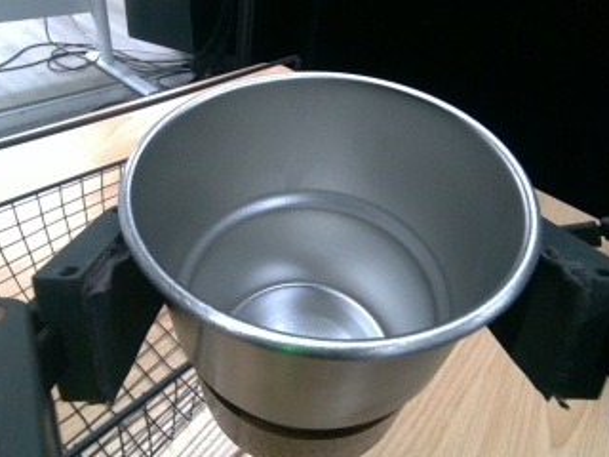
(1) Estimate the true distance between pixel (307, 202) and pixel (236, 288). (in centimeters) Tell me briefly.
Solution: ~3.5 centimetres
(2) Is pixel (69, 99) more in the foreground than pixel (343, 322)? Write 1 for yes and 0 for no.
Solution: 0
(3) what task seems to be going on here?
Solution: picking up or moving a metal cup
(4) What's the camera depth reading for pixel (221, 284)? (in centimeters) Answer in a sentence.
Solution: The camera is 12.3 centimetres from pixel (221, 284).
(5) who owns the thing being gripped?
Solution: can't tell from the photo
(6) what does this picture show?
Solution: a gripper's two black fingers are on either side of an empty shiny metal cup, with a black wire basket and a light wooden table below and some cables on the floor in the background.
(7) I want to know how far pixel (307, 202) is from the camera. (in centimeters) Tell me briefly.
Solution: Looks like 12.9 centimetres.
